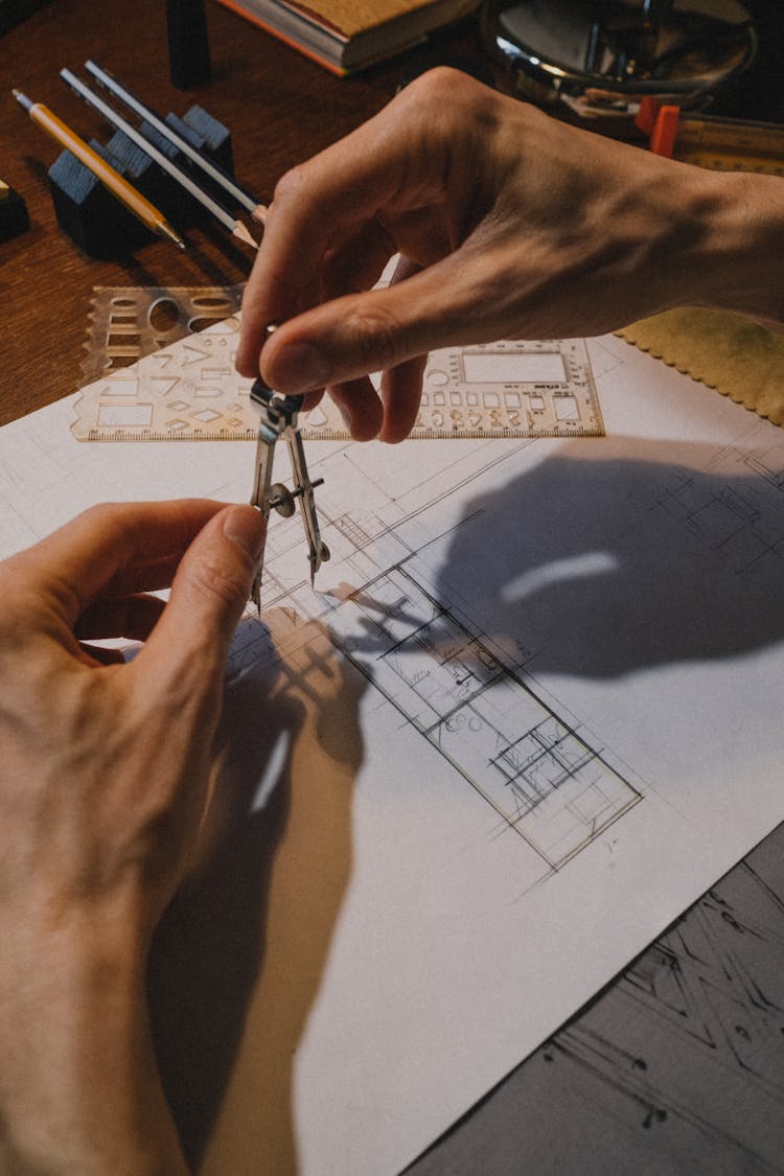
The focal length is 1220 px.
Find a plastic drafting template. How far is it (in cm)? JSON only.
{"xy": [224, 400], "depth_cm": 51.7}
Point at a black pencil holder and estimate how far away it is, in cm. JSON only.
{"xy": [144, 177], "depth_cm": 54.8}
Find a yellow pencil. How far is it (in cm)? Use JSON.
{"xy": [101, 169], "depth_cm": 53.8}
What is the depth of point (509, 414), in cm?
52.5
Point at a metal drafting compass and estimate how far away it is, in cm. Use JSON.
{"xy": [276, 491], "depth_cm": 44.8}
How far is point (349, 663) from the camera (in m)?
0.453
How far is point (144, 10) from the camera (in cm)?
67.8
